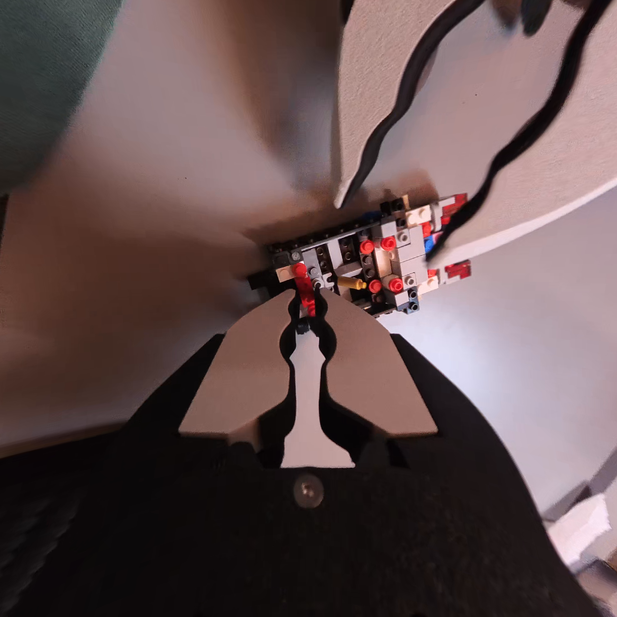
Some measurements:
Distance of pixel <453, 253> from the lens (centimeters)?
About 9.3cm from the camera.
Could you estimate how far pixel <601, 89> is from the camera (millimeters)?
Roughly 55mm from the viewpoint.
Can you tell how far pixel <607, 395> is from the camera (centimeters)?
About 26.3cm.
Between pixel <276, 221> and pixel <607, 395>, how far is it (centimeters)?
Approximately 36.9cm.
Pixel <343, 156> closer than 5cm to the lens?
No
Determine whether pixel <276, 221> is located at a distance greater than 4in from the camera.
Yes
